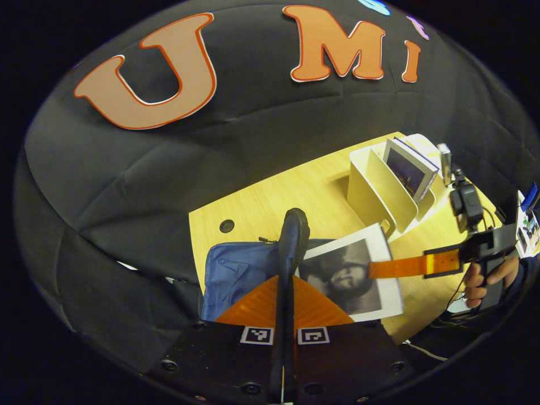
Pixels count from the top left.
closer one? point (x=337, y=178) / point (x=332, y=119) point (x=332, y=119)
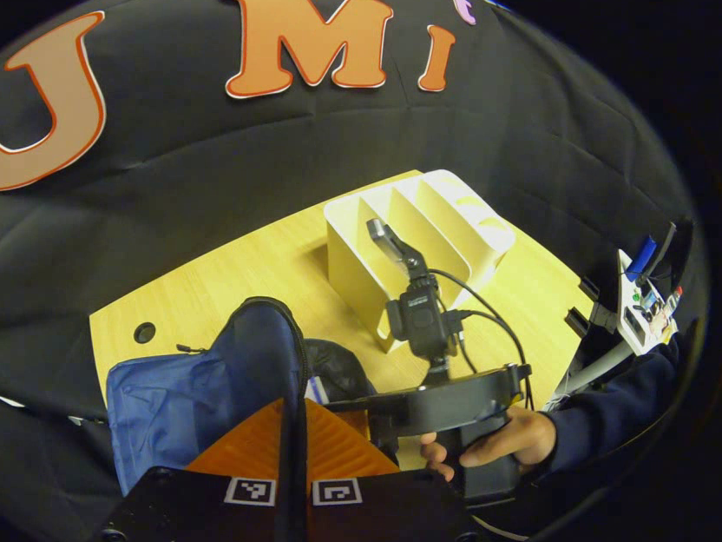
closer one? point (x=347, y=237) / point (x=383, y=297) point (x=383, y=297)
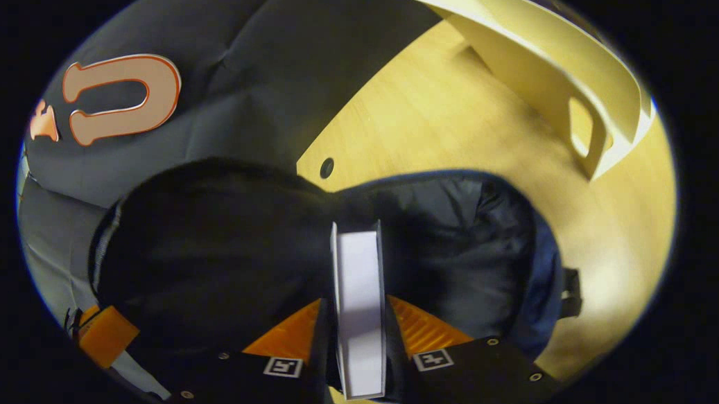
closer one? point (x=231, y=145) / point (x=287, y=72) point (x=287, y=72)
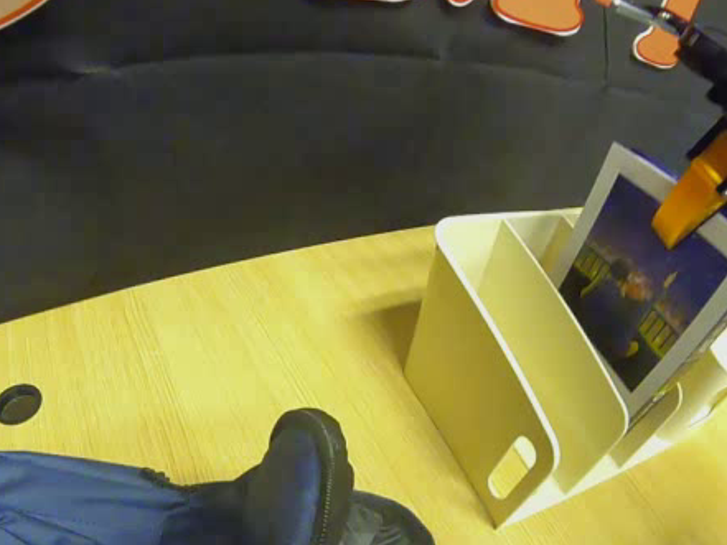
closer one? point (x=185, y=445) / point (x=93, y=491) point (x=93, y=491)
